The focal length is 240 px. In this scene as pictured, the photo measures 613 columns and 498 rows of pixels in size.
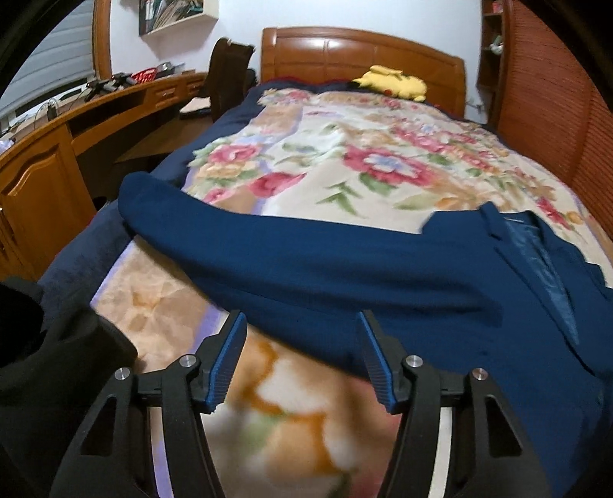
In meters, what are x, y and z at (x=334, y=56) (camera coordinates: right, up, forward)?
(0.201, 1.200, 1.028)

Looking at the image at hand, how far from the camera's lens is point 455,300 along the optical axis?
145 millimetres

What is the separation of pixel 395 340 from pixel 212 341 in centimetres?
7.3

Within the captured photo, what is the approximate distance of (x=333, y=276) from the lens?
0.538ft

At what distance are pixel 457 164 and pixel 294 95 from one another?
2.775 ft

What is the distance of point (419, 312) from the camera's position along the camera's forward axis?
0.479 ft

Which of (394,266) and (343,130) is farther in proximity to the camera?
(343,130)

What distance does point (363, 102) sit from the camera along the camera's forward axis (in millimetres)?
917

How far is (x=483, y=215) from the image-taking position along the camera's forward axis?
0.267m

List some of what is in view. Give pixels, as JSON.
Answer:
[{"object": "desk", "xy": [114, 104]}]

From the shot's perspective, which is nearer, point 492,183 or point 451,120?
point 492,183

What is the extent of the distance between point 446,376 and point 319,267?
0.116m

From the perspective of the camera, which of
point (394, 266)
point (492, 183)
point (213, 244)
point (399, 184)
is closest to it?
point (394, 266)

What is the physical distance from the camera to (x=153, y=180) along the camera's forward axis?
22.9 cm

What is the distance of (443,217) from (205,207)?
27.2 centimetres

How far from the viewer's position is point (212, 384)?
66 millimetres

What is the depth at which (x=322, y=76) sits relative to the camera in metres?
1.106

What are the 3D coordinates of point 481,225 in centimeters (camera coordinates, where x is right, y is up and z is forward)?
(24.8, 4.4, 25.4)
